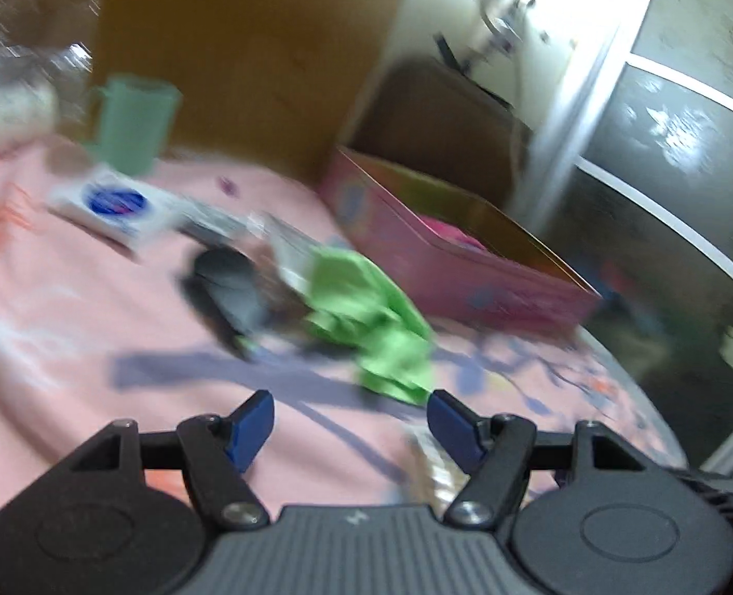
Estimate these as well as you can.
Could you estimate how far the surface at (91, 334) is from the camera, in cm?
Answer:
16.0 centimeters.
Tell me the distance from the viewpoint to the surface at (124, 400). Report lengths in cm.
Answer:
14.1 centimeters.
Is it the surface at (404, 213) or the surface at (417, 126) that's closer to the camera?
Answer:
The surface at (404, 213).
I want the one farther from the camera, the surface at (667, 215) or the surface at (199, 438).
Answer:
The surface at (667, 215).
